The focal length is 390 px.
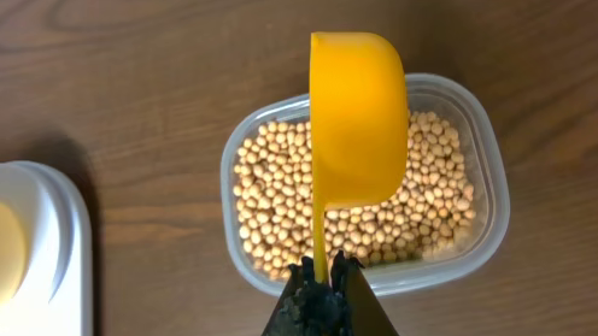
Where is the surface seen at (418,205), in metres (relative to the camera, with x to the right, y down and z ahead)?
(0.074, 0.023, 0.238)

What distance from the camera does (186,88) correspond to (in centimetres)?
34.7

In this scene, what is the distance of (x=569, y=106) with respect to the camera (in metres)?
0.26

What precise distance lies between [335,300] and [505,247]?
22.1 centimetres

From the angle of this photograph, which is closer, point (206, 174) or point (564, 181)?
point (564, 181)

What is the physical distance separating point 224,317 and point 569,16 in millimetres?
340

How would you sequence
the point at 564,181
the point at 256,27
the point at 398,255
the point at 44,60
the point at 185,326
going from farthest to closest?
the point at 44,60 > the point at 256,27 > the point at 185,326 > the point at 564,181 > the point at 398,255

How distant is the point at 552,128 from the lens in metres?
0.26

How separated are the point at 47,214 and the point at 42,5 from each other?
0.793ft

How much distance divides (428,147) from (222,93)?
182 mm

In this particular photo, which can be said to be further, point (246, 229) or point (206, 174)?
point (206, 174)

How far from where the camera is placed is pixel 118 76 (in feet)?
1.21

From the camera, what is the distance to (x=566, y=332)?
24.0 centimetres

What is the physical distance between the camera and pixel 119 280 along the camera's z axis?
330 mm

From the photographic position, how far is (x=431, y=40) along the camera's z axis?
297 millimetres

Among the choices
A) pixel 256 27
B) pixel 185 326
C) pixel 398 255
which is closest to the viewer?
pixel 398 255

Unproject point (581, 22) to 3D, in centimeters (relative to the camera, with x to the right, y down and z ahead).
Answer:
(20.5, -10.6, 27.0)

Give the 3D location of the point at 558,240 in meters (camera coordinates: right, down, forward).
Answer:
(0.171, 0.048, 0.250)

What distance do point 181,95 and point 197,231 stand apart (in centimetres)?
12.0

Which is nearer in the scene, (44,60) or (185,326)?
(185,326)

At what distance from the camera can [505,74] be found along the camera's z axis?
0.911 ft

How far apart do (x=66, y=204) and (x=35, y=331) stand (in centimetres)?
10.1

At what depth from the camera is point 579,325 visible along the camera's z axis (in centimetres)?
23.9
